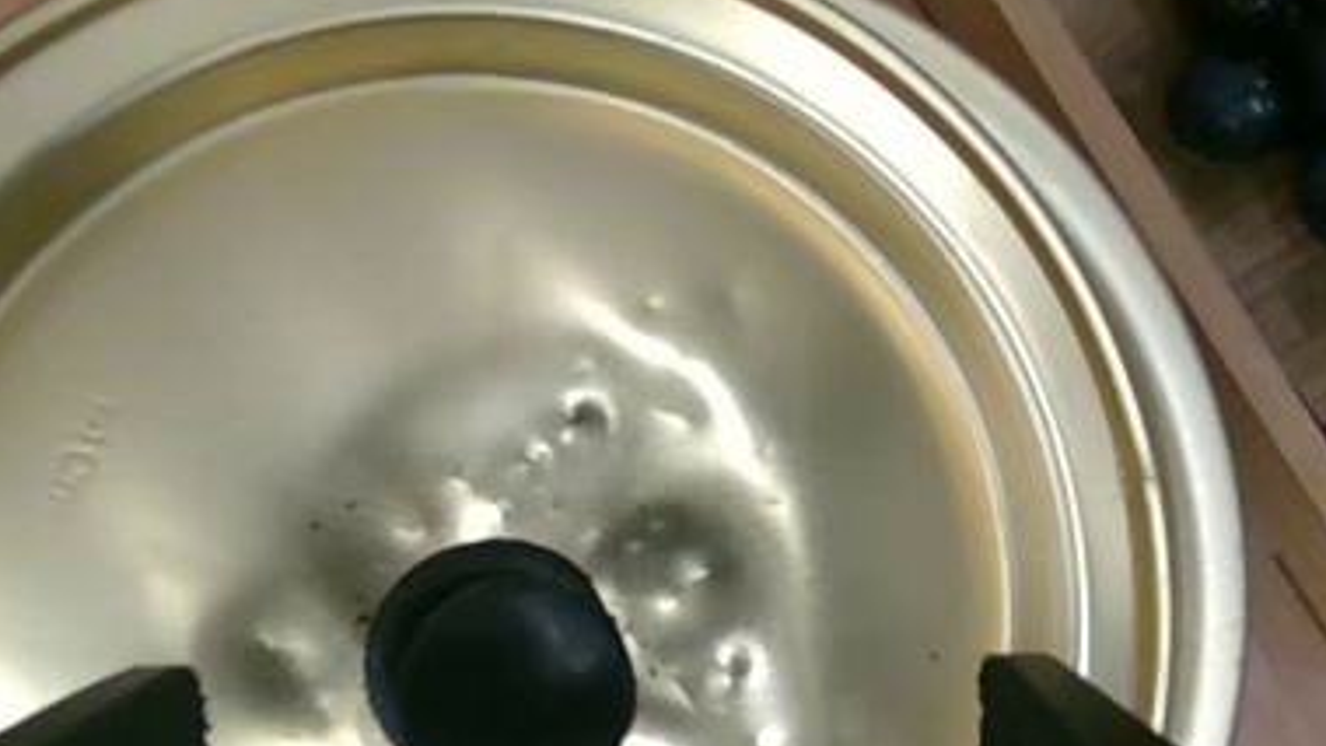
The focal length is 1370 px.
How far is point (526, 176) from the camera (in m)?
0.163
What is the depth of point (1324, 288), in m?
0.248
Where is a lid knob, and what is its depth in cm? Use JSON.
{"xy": [498, 674], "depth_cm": 13.4}
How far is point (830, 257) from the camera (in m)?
0.170
